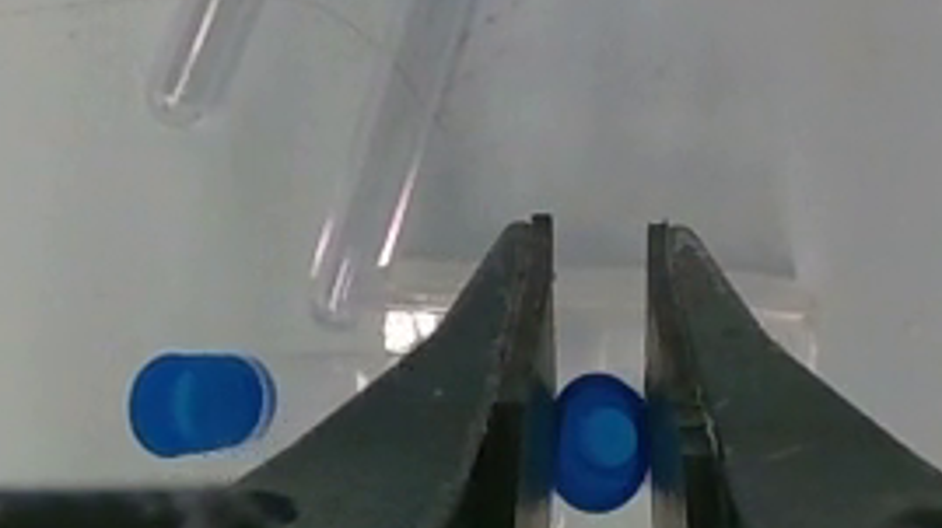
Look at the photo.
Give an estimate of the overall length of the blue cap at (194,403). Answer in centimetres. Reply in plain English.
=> At full length, the blue cap at (194,403) measures close to 1.9 cm.
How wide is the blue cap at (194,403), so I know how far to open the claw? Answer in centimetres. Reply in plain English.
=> A gripper closing on the blue cap at (194,403) needs an opening of about 1.2 cm.
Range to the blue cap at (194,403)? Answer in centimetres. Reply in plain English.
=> From the viewpoint of this photo, the blue cap at (194,403) is 16.9 cm away.
